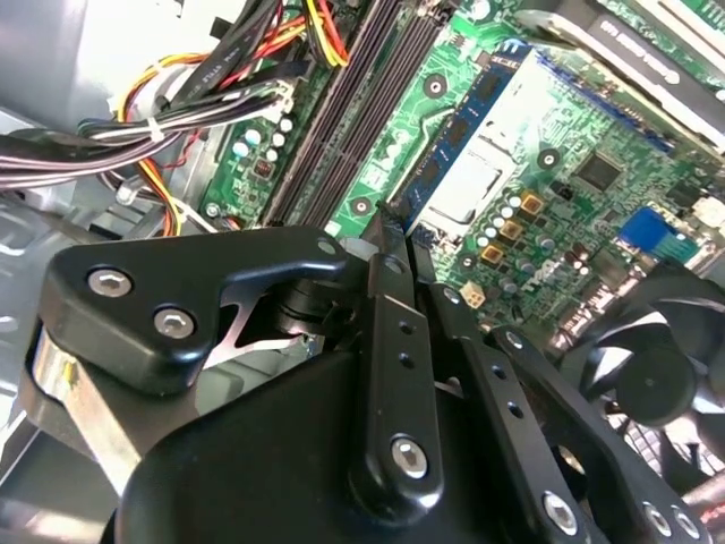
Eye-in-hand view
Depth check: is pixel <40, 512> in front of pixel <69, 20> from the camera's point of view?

yep

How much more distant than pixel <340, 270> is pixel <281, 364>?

Estimated 22.1 centimetres.

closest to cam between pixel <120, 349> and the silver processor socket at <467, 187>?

The nearer one is pixel <120, 349>.

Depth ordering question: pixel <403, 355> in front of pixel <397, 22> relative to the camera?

yep

